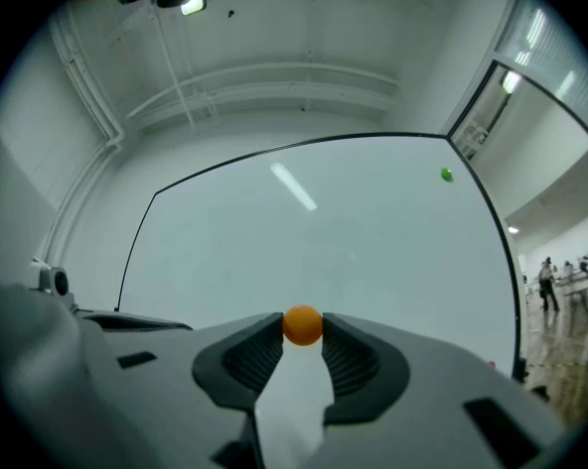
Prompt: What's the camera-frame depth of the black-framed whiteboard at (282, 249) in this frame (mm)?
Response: Approx. 261 mm

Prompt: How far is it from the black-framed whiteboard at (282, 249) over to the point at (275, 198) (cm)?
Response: Approx. 11.9 cm

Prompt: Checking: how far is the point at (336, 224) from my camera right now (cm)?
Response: Approx. 25.2 cm

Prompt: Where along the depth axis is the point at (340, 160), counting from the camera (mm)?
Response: Approx. 316 mm

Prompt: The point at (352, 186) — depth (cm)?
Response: Approx. 27.6 cm

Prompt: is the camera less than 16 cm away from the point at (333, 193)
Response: No

